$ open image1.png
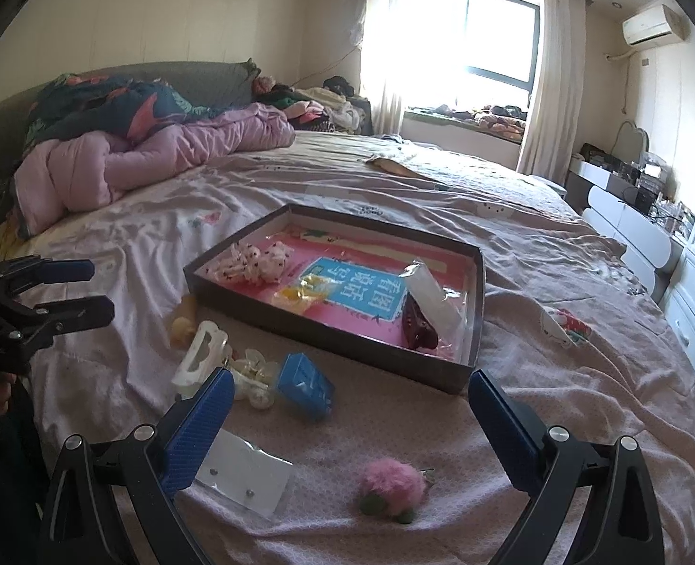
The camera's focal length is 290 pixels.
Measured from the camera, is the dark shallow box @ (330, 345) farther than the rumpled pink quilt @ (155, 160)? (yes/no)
no
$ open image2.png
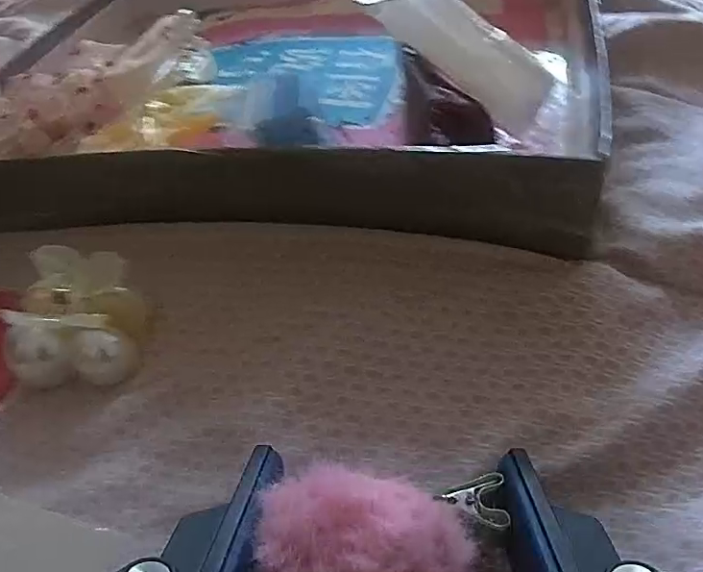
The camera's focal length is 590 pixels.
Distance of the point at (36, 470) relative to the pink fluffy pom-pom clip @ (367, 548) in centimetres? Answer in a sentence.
The straight-line distance between the pink fluffy pom-pom clip @ (367, 548) and the point at (36, 470) is 10.4 cm.
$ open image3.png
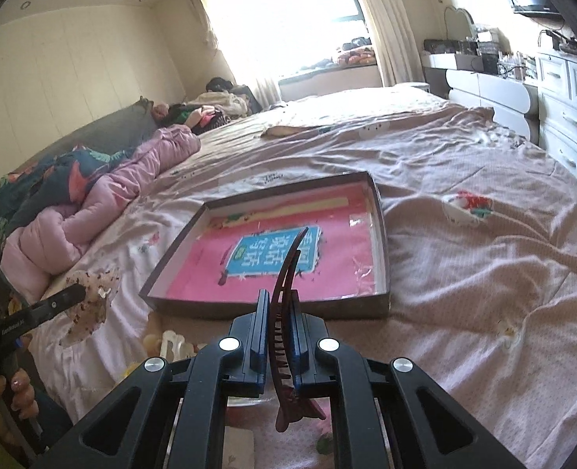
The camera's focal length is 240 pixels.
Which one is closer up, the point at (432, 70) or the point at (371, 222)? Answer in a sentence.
Between the point at (371, 222) and the point at (432, 70), the nearer to the camera turns out to be the point at (371, 222).
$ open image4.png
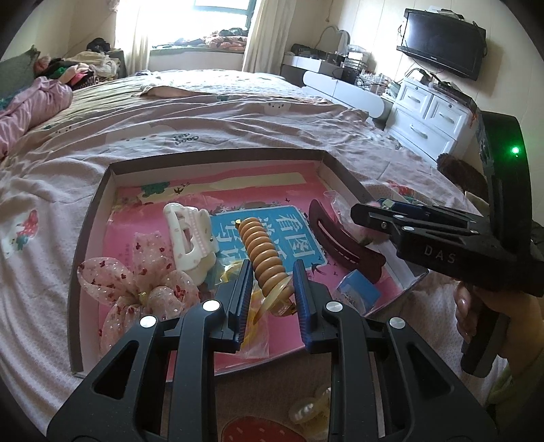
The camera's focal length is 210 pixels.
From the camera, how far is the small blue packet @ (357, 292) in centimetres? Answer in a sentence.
The small blue packet @ (357, 292) appears at a camera distance of 13.1 cm.
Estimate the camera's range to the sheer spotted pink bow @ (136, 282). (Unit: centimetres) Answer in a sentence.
The sheer spotted pink bow @ (136, 282) is at a depth of 11.6 cm.
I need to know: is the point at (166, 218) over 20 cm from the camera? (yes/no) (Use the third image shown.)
yes
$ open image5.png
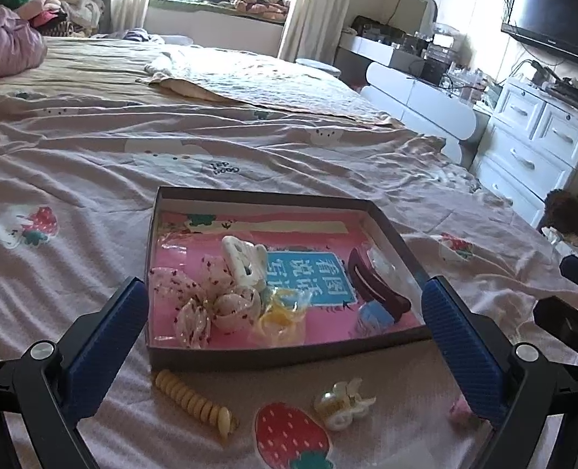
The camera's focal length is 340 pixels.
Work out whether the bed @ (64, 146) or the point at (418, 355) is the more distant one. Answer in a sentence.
Given the bed @ (64, 146) and the point at (418, 355), the farther one from the lens is the bed @ (64, 146).
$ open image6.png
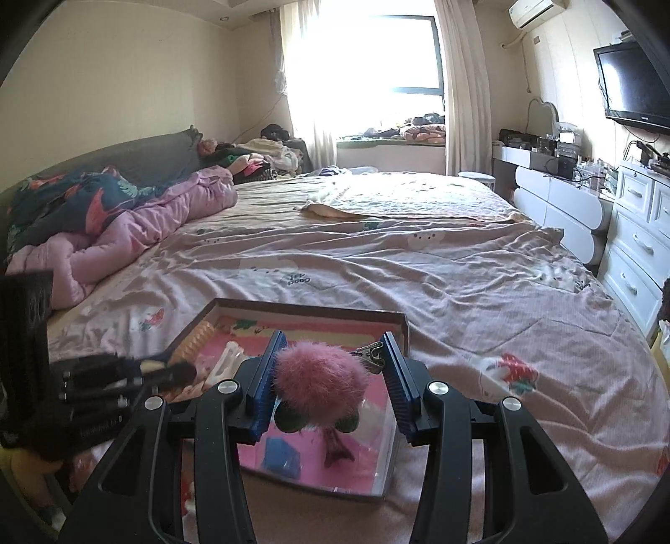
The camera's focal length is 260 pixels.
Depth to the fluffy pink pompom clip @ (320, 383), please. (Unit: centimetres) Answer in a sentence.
Looking through the camera, the fluffy pink pompom clip @ (320, 383) is about 8.3 cm away.
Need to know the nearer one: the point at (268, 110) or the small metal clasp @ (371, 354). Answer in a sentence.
Between the small metal clasp @ (371, 354) and the point at (268, 110), the nearer to the camera turns out to be the small metal clasp @ (371, 354).
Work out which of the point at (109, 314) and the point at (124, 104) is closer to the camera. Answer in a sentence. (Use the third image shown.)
When the point at (109, 314) and the point at (124, 104) are compared by distance to the camera, the closer is the point at (109, 314).
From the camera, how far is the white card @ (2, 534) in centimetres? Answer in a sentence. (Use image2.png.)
Judging by eye, the white card @ (2, 534) is 11.3 cm from the camera.
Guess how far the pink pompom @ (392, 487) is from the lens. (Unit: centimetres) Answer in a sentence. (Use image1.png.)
Measured from the camera, the pink pompom @ (392, 487) is 12.7 cm away.
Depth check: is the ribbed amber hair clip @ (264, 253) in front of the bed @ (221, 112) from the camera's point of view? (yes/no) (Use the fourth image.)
yes
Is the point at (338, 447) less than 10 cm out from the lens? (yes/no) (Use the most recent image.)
no
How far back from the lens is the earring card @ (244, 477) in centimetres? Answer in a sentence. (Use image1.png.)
The distance between the lens and the earring card @ (244, 477) is 14.3 cm.
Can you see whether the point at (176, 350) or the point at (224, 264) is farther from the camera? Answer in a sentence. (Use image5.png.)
Out of the point at (176, 350) and the point at (224, 264), the one further from the camera is the point at (224, 264).
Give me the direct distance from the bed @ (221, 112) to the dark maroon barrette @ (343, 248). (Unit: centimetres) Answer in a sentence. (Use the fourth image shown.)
The direct distance between the bed @ (221, 112) and the dark maroon barrette @ (343, 248) works out to 41.8 cm.
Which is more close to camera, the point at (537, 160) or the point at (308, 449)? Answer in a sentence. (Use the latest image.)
Of the point at (308, 449) and the point at (537, 160), the one nearer the lens is the point at (308, 449).
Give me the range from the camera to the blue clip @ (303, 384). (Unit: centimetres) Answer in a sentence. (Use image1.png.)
Looking through the camera, the blue clip @ (303, 384) is about 18.0 cm away.
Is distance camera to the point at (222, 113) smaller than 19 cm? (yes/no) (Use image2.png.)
no
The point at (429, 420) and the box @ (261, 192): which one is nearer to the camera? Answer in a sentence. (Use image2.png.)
Between the point at (429, 420) and the box @ (261, 192), the one that comes first in depth is the point at (429, 420).
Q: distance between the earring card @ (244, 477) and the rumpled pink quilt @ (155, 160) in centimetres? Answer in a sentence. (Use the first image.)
The actual distance between the earring card @ (244, 477) and the rumpled pink quilt @ (155, 160) is close to 90.0 cm.
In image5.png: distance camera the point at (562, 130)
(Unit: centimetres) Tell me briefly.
The depth of the point at (562, 130) is 100.6 cm.
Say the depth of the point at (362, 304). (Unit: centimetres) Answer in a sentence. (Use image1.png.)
Along the camera's viewing axis, the point at (362, 304) is 30.8 cm out.
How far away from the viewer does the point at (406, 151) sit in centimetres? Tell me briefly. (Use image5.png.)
The point at (406, 151) sits 80.8 cm from the camera.
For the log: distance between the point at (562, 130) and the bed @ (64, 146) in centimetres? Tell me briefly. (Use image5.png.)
The point at (562, 130) and the bed @ (64, 146) are 163.4 cm apart.
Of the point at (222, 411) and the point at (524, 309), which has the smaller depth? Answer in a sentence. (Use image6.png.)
Between the point at (222, 411) and the point at (524, 309), the one more in the foreground is the point at (222, 411).
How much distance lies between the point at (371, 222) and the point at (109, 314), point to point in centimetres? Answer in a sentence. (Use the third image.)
Measured point to point, the point at (371, 222) and the point at (109, 314) are 41.6 cm apart.
